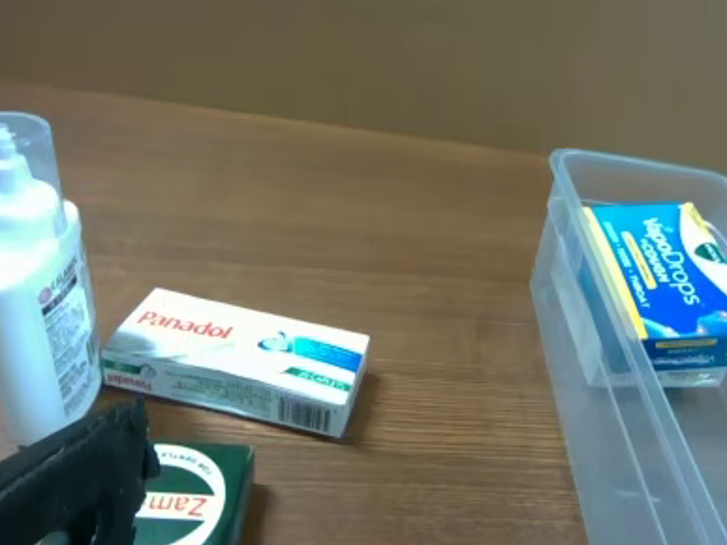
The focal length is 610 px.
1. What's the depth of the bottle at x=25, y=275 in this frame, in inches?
8.7
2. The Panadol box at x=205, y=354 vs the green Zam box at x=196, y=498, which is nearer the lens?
green Zam box
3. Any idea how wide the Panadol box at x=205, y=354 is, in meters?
0.052
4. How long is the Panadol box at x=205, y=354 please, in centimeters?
11.9
